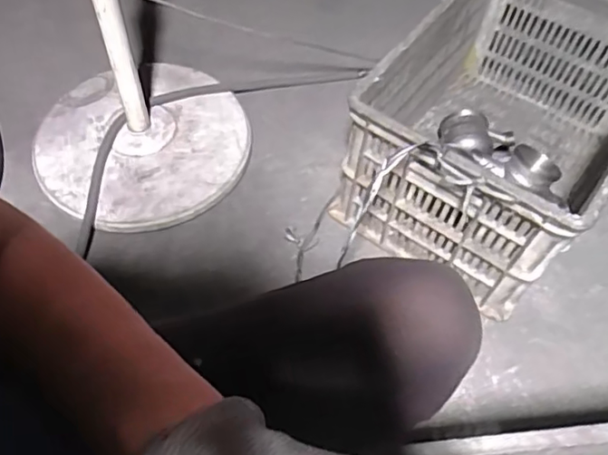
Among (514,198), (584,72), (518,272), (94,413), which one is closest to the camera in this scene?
(94,413)

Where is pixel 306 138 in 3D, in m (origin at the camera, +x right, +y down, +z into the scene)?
(0.002, -0.165, 1.053)

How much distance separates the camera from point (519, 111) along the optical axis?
3.471ft

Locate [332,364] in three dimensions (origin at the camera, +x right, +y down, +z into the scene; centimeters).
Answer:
(1.7, 9.0, 38.7)

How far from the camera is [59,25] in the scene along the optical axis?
1174 mm

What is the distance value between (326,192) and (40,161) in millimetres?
495

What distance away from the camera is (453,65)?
1038 millimetres

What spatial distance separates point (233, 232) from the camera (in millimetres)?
914

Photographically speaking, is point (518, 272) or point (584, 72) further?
point (584, 72)

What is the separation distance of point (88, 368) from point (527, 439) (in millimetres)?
415

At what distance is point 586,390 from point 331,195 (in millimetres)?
449

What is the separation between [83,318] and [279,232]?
2.179ft

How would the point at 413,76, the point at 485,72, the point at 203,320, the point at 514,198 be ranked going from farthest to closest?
1. the point at 485,72
2. the point at 413,76
3. the point at 514,198
4. the point at 203,320

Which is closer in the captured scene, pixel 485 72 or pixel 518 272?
pixel 518 272

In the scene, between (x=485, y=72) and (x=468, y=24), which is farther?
(x=485, y=72)

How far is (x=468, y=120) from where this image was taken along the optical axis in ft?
3.09

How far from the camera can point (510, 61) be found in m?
1.04

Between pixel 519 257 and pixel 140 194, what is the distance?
0.57m

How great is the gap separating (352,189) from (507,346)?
309 millimetres

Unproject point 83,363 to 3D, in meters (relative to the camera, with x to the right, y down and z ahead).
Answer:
(-0.096, 0.059, 0.242)

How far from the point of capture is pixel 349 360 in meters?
0.39

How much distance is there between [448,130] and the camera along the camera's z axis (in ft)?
3.11

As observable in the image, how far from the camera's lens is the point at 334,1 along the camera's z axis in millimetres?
1294
